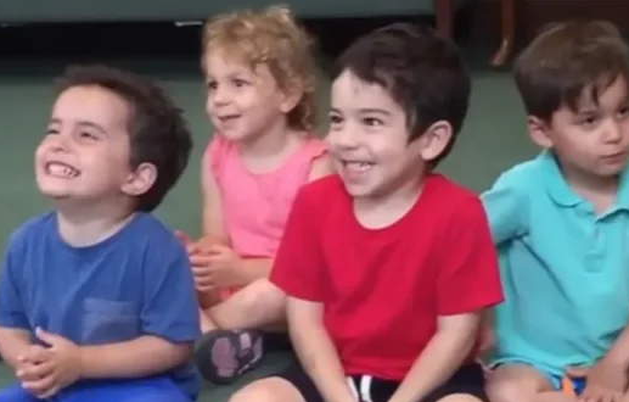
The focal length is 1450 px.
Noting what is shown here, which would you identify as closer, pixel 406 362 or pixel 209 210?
pixel 406 362

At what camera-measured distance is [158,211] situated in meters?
2.80

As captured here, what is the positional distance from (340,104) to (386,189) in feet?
0.36

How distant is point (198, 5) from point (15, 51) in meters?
0.94

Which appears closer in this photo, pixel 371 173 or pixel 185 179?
pixel 371 173

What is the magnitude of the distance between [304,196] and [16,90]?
2.61 meters

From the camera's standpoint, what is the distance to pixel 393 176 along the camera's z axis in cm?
166

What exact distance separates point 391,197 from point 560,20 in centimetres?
333

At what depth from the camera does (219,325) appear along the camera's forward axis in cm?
205

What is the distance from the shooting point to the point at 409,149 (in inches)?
65.3

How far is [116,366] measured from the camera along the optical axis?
1604mm

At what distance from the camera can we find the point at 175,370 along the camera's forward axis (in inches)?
66.3

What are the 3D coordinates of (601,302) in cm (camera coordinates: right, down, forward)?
(35, 12, 180)

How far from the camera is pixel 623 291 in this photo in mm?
1801

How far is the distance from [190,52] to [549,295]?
3.02m

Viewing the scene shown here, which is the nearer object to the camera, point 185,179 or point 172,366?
point 172,366

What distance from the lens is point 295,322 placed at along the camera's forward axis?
1.72 m

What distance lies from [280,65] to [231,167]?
172mm

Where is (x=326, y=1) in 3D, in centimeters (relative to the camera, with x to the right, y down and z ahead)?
(3, -56, 409)

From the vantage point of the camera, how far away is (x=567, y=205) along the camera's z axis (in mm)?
1792

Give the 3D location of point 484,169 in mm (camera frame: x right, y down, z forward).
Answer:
(356, -65, 3076)

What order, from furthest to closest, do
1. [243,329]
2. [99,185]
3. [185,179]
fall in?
[185,179], [243,329], [99,185]

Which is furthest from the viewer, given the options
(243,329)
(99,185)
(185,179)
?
(185,179)
